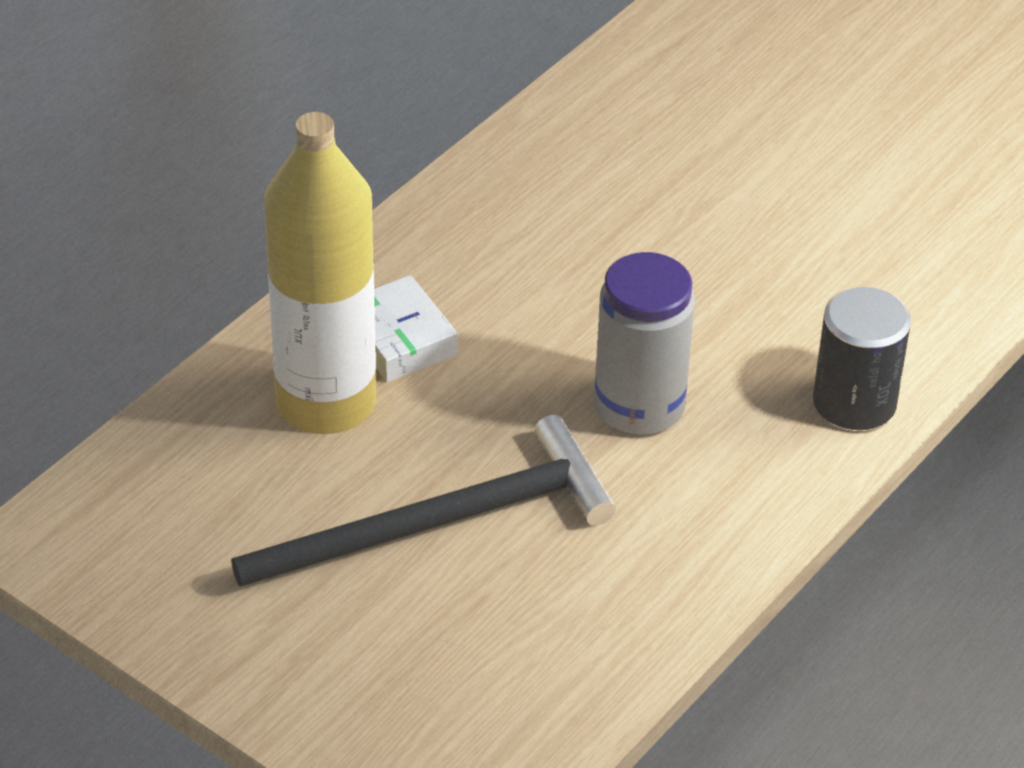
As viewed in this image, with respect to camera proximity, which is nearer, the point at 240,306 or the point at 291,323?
the point at 291,323

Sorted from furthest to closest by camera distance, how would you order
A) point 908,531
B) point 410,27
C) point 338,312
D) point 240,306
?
point 410,27 > point 240,306 > point 908,531 > point 338,312

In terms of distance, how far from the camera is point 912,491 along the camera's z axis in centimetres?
340.6

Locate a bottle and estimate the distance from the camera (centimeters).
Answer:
(321, 284), 229.4 centimeters

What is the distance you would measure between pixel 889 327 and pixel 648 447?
231mm

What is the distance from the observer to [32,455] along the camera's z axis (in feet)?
11.221

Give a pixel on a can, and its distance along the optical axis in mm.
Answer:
(861, 358), 2366 mm

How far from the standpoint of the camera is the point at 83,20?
4.025 metres

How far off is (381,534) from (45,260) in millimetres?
1471

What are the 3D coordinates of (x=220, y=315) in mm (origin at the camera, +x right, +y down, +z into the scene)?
(-375, -88, 3600)

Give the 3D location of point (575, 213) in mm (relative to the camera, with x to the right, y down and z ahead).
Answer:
(60, -160, 2627)

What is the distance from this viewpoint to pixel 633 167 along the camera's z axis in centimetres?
267.5

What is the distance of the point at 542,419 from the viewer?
7.881 feet

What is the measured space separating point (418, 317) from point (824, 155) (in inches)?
18.32

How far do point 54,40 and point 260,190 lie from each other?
17.53 inches

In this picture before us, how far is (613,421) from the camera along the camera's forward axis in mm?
2418

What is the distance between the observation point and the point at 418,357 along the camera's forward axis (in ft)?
8.086

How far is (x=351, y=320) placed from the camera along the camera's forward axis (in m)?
2.335

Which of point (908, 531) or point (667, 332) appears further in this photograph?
point (908, 531)
